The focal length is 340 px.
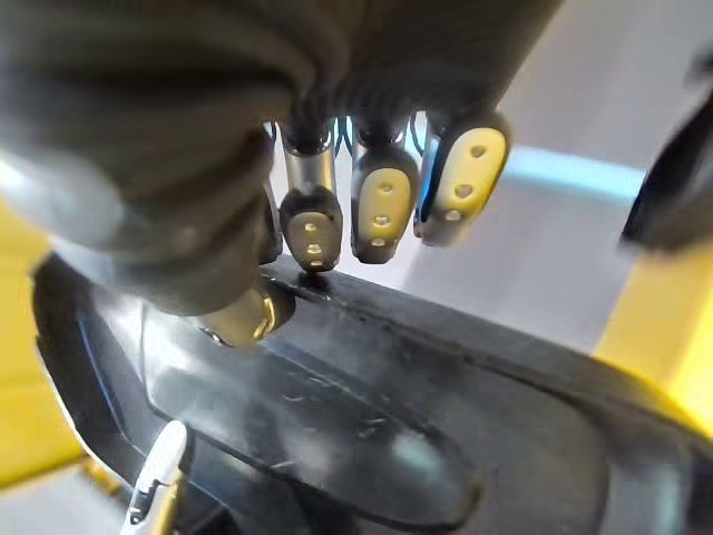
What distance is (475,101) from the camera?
70 millimetres

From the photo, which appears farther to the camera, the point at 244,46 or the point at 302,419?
the point at 302,419

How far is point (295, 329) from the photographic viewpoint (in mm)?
159

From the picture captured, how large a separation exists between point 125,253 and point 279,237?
0.06m

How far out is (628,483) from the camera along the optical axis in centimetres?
11.8

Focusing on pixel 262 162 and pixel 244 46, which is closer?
pixel 244 46

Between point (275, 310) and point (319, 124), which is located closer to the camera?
point (319, 124)

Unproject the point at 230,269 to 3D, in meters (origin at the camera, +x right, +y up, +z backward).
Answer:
(-0.028, 0.003, -0.081)

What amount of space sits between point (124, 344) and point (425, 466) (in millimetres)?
186

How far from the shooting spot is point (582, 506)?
129 mm

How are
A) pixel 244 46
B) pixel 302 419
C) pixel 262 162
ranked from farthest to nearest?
pixel 302 419
pixel 262 162
pixel 244 46

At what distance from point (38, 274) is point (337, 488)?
8.22 inches

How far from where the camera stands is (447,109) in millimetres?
72

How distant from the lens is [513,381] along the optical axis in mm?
132

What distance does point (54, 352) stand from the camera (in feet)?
0.65

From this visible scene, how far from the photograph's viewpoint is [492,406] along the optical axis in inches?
5.40

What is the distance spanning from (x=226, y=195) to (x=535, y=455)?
0.482 ft

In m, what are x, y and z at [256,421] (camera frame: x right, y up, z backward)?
(-0.047, -0.074, -0.176)

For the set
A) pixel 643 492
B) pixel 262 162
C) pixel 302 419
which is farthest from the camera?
pixel 302 419

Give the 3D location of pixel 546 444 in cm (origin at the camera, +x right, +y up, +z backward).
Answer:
(7.8, -6.4, -13.1)

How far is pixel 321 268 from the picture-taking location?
5.14 inches

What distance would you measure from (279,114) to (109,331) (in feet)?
0.68

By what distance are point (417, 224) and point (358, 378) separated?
0.259ft
